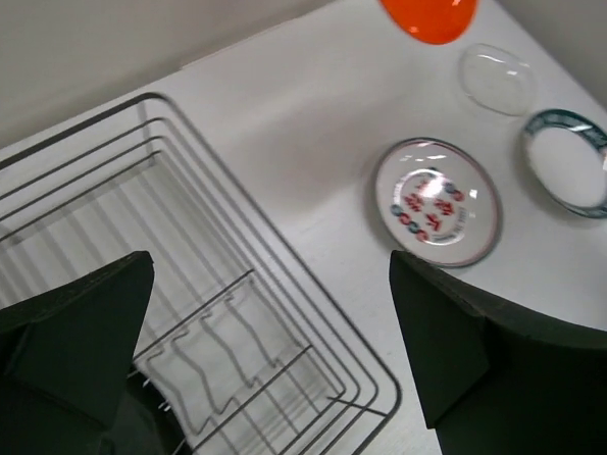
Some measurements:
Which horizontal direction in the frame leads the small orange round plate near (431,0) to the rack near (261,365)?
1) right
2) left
2)
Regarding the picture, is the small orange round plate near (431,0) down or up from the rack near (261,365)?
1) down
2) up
2)
